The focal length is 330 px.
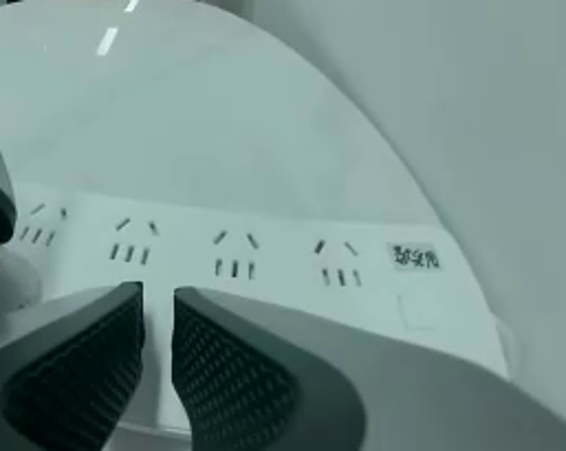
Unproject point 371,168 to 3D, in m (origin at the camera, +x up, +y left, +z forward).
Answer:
(0.040, -0.065, 0.253)

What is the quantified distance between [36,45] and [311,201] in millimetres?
404

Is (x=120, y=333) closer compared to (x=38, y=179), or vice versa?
(x=120, y=333)

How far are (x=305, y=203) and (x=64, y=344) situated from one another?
0.551 feet

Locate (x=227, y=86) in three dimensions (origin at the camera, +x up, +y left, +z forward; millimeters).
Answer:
(131, 48, 298)

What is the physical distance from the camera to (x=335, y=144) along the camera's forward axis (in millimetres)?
265

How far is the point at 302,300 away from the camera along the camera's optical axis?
13.9 centimetres

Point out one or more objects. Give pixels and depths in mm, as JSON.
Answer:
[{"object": "strip", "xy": [283, 262], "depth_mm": 148}]

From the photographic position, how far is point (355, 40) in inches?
11.83

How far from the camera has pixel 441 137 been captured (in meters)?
0.219

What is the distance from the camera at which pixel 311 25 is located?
15.35 inches

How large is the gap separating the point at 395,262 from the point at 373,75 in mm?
191

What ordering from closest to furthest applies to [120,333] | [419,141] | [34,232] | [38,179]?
[120,333] < [34,232] < [38,179] < [419,141]

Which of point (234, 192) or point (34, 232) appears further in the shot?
point (234, 192)

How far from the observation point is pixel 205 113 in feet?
0.858

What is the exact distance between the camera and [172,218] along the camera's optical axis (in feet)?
0.483

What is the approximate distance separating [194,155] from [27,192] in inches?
4.69

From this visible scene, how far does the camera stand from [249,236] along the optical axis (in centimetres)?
15.3
